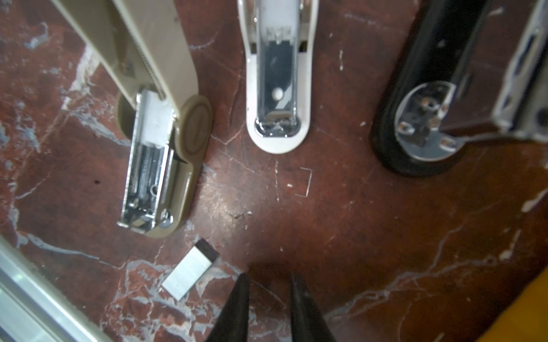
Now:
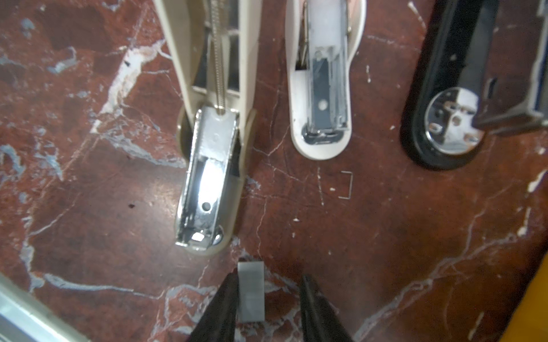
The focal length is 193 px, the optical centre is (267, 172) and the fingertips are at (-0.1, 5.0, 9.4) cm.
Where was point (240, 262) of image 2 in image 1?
[194, 247]
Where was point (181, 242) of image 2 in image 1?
[124, 222]
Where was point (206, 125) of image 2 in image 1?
[148, 109]
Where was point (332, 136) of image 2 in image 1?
[288, 128]
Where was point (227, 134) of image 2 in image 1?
[166, 119]
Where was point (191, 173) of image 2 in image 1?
[136, 157]
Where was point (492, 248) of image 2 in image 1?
[465, 268]
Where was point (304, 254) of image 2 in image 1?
[255, 247]
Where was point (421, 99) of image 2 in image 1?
[395, 93]
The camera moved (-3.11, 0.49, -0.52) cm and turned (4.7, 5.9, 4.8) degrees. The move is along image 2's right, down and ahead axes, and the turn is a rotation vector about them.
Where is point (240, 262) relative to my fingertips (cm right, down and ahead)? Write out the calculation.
In image 1: (194, 247)
Lens distortion: small
Corrected for the turn = (194, 247) rotated by (-4.7, -5.9, -4.8) degrees = (175, 277)
Parallax in x = 175 - 240 = -65 px
Pixels from centre = 175 - 267 = -92 px
Depth = (focal length * move right - pixels from centre * move ahead) / parallax = (193 * (-3.11) - (-92) * (-0.52)) / (-65) = (-600.23 - 47.84) / (-65) = -648.07 / (-65) = 10.0 cm
Right of the camera ≈ -1.4 cm
Down from the camera ≈ 4.4 cm
Offset = (right, down, depth) - fingertips = (-1.4, 4.4, 10.0) - (-0.1, 5.0, 9.4) = (-1.3, -0.6, 0.6) cm
If I closed now, would that point be between the fingertips? maybe
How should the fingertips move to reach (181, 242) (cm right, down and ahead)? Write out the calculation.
In image 1: (124, 222)
Lens distortion: small
Corrected for the turn = (124, 222) rotated by (-4.7, -5.9, -4.8) degrees = (92, 259)
Parallax in x = 92 - 181 = -89 px
Pixels from centre = 92 - 267 = -175 px
Depth = (focal length * move right - pixels from centre * move ahead) / parallax = (193 * (-3.11) - (-175) * (-0.52)) / (-89) = (-600.23 - 91) / (-89) = -691.23 / (-89) = 7.8 cm
Right of the camera ≈ -3.4 cm
Down from the camera ≈ 2.6 cm
Offset = (right, down, depth) - fingertips = (-3.4, 2.6, 7.8) - (-0.1, 5.0, 9.4) = (-3.3, -2.4, -1.6) cm
If I closed now, would that point be between the fingertips? no
